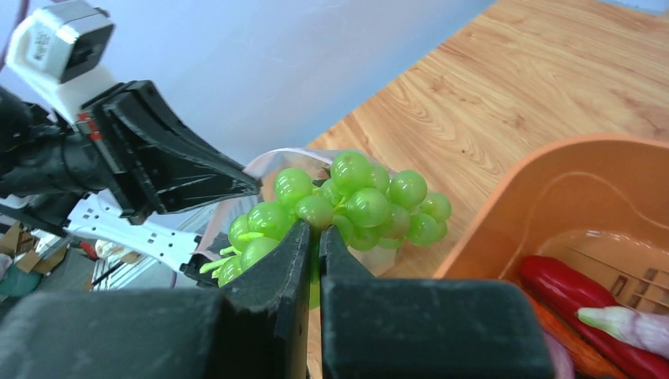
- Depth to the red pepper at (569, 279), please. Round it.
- 0.32 metres
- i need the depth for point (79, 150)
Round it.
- 0.25 metres
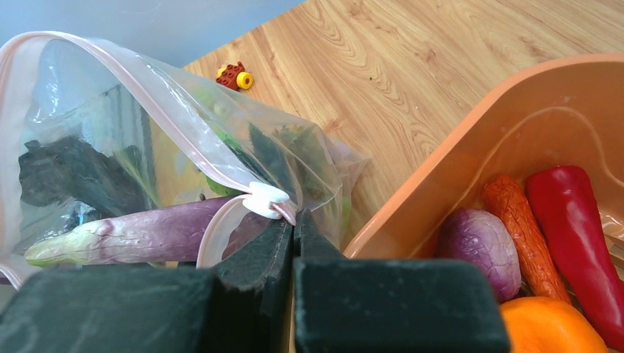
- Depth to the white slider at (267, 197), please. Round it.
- 0.12 metres
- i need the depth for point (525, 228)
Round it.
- 0.27 metres
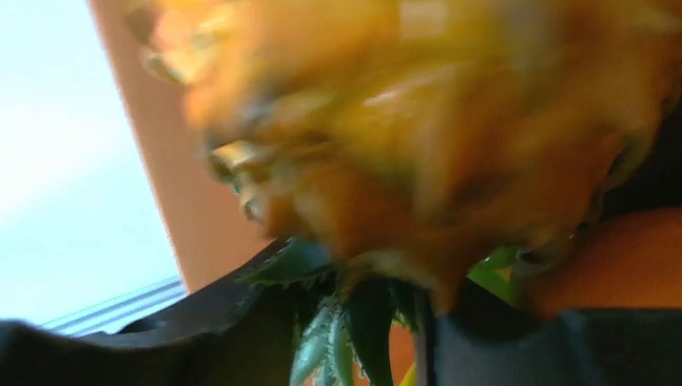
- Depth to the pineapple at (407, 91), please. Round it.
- 0.06 metres
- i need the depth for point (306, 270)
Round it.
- 0.10 metres
